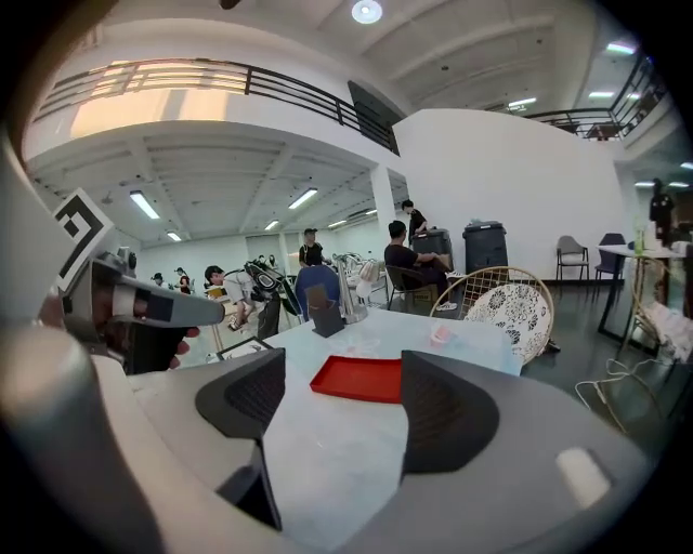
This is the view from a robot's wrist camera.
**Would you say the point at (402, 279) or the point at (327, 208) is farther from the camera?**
point at (327, 208)

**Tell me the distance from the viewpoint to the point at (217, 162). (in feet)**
5.8

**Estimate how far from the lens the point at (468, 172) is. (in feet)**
6.5

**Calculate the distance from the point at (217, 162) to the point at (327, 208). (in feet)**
10.6

